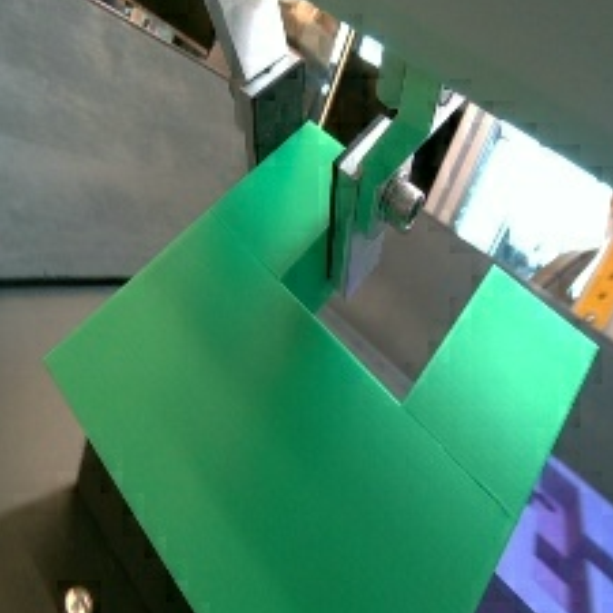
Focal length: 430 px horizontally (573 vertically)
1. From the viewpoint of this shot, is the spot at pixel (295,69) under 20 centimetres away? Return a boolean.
true
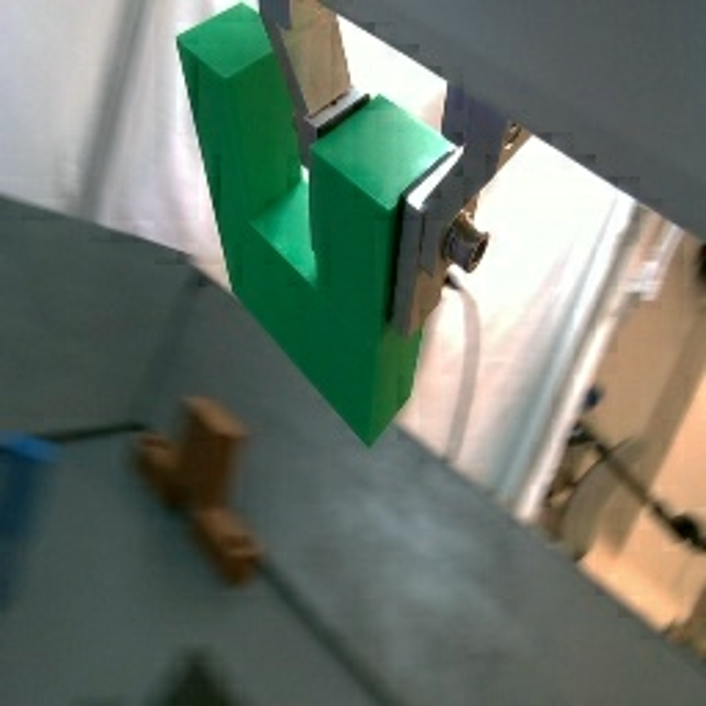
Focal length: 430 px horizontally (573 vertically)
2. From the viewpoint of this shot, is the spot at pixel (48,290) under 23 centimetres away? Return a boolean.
false
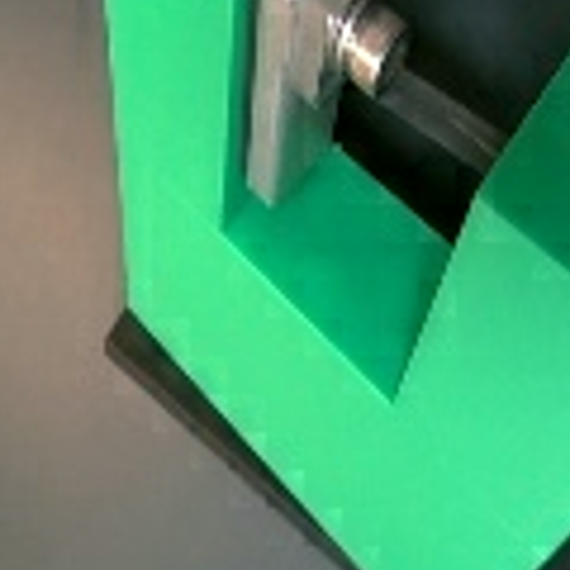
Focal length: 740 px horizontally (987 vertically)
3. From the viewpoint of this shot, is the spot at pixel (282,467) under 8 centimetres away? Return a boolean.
false
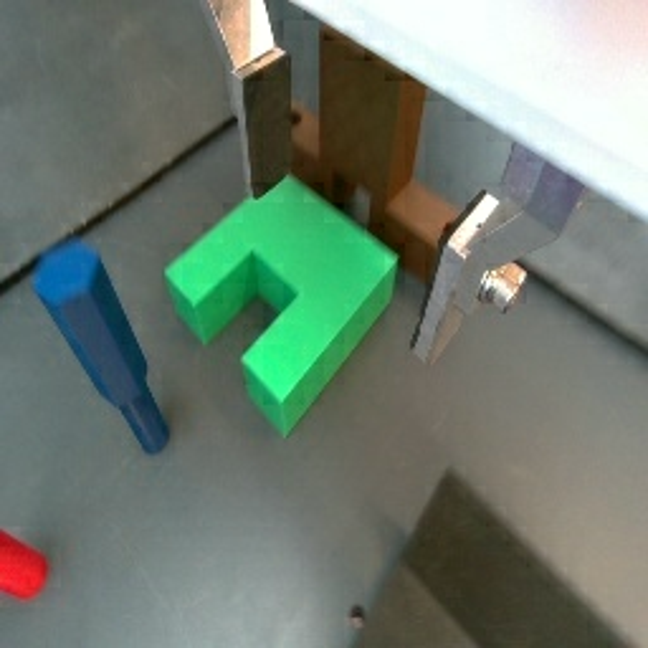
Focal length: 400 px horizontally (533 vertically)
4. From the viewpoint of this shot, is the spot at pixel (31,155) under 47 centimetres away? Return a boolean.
true
